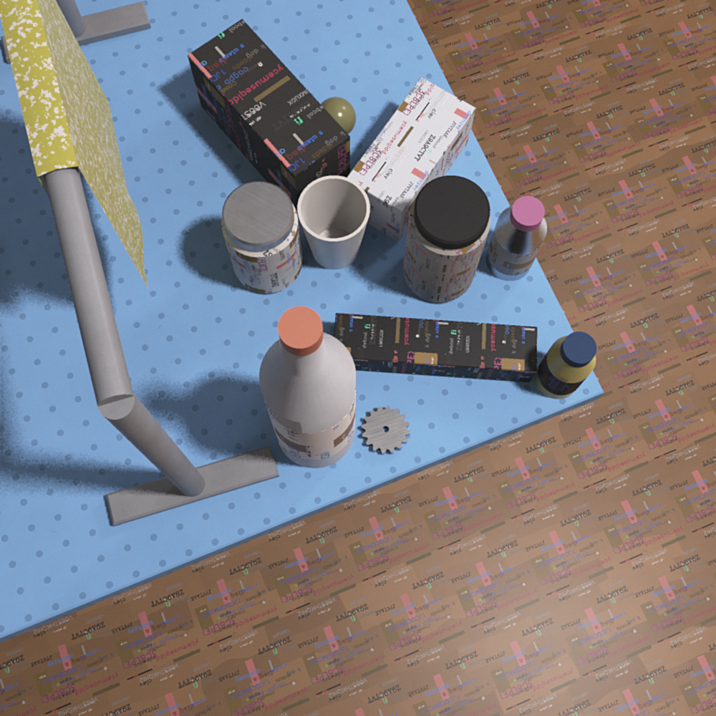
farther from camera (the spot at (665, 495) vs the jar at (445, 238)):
The spot at (665, 495).
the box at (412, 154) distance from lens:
3.1 feet.
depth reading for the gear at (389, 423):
3.0 feet.
